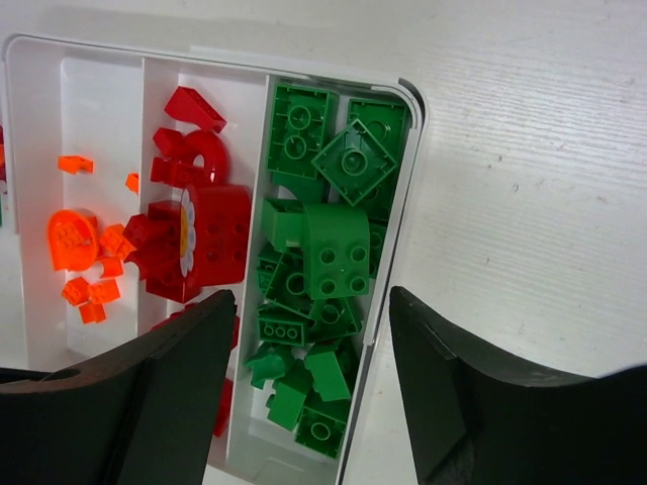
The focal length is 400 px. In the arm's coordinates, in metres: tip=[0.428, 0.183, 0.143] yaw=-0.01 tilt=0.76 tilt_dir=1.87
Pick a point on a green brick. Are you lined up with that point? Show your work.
Green brick: pixel (304, 111)
Going straight down, the gripper lands at: (347, 265)
Offset right in the image ≈ -0.029 m
Offset up in the image ≈ 0.081 m
Image right, in the arm's axes = (cos(yaw), sin(yaw)) = (cos(-0.01), sin(-0.01)) = (1.000, -0.010)
Image up, in the arm's axes = (-sin(yaw), cos(yaw)) = (0.010, 1.000)
Move = offset right · image right + offset up · image up = -0.029 · (1.000, -0.010) + 0.081 · (0.010, 1.000) = (-0.028, 0.081) m
Goal = tip + move = (0.428, 0.183) + (-0.028, 0.081) = (0.400, 0.264) m
Length of the move = √((-0.028)² + 0.081²) = 0.086 m
Lined up (within 0.02 m)? 0.086 ≥ 0.02, so no
